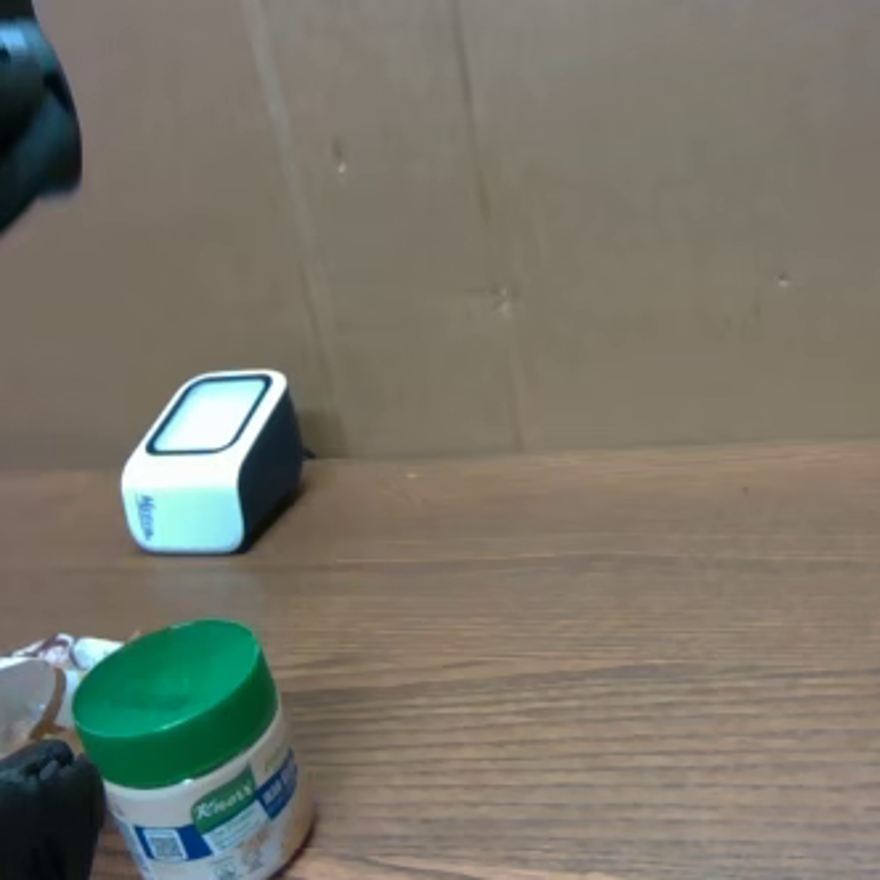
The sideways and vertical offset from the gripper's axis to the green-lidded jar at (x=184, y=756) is 12 centimeters left and 13 centimeters down.
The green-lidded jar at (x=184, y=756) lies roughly 23 centimeters from the fingertips.
